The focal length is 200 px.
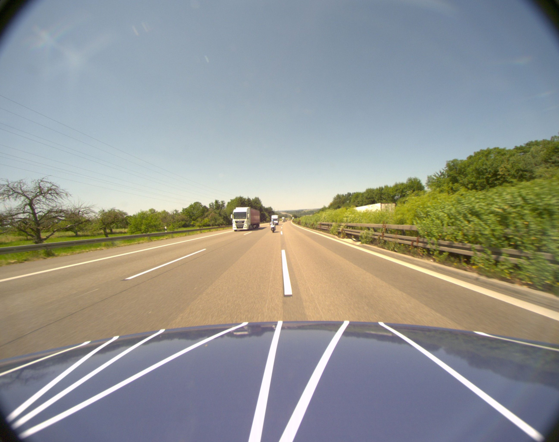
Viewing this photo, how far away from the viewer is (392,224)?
9.96m

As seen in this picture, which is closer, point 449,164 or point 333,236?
point 333,236

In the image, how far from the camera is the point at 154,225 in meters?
44.3

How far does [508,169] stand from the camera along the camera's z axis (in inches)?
1045

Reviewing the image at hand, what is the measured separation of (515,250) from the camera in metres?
4.02

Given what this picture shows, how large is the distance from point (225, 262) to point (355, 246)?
7625 mm

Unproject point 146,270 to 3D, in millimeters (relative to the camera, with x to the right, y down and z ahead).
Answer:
(-4898, 1727, 7148)

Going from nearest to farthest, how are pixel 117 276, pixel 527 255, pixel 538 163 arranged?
pixel 527 255, pixel 117 276, pixel 538 163

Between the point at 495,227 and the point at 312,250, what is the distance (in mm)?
7217

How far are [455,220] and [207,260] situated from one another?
8.91m

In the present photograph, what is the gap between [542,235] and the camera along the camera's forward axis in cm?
364

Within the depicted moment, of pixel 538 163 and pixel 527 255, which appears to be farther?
pixel 538 163

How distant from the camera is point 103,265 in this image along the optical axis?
27.5ft

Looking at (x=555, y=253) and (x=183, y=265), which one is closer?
(x=555, y=253)

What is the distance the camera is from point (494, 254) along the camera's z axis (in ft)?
16.9

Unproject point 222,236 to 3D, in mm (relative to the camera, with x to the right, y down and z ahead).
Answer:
(-6844, 1518, 23116)

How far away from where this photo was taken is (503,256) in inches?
169

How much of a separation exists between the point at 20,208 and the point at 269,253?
30.4 m

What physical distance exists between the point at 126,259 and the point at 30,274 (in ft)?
9.57

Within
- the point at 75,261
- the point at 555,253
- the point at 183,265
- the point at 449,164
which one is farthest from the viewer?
the point at 449,164

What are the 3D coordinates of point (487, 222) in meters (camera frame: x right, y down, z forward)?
(4.83, -0.03, 4.57)

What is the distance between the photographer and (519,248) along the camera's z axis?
4.33 m

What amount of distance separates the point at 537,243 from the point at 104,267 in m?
12.8
